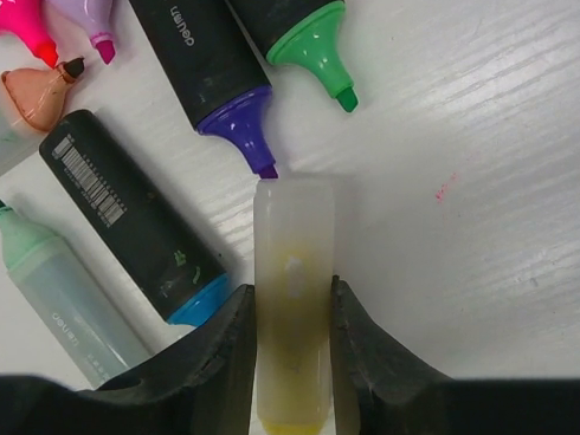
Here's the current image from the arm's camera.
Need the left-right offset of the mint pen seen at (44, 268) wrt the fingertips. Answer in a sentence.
That's 3.5 inches left.
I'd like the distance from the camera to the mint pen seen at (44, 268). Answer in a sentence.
The depth is 6.4 inches.
